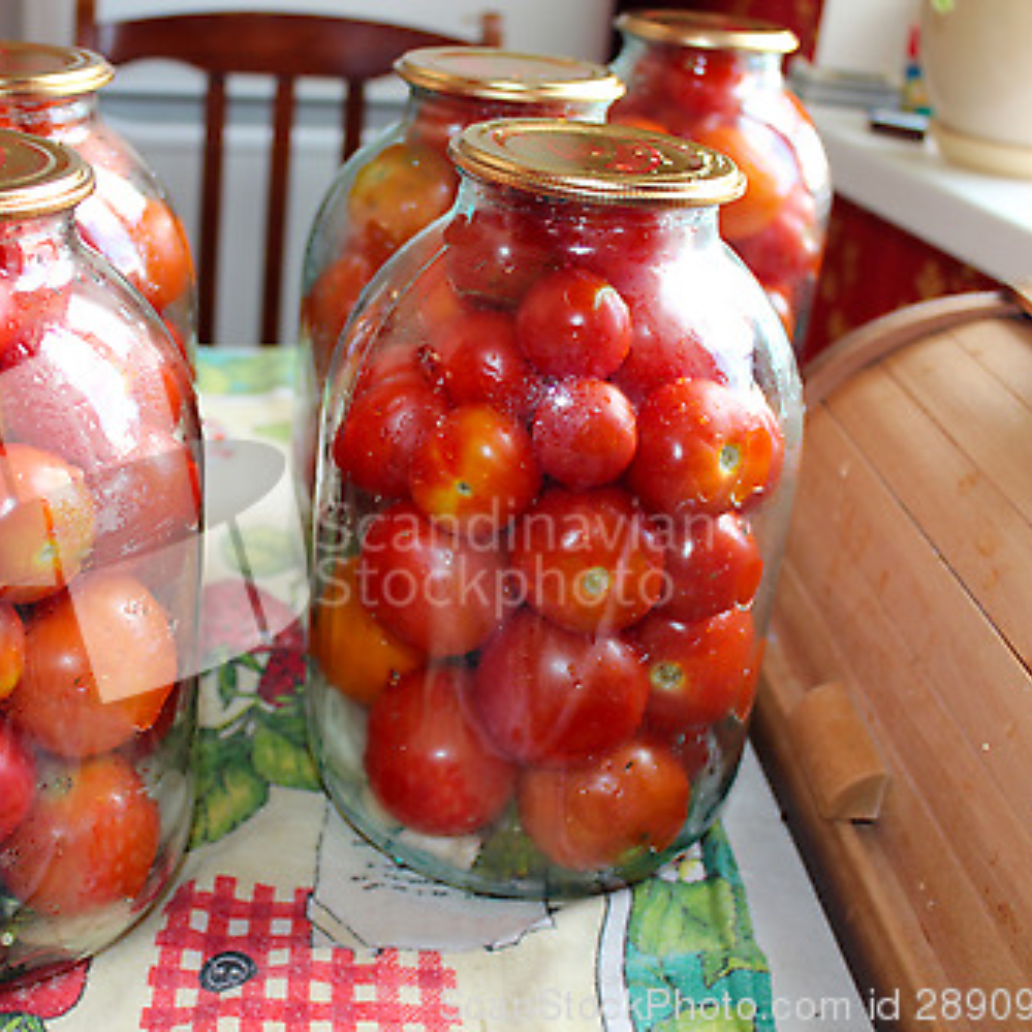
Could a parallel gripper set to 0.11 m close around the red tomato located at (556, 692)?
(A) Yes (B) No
(A) Yes
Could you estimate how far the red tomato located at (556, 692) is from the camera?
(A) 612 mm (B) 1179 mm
(A) 612 mm
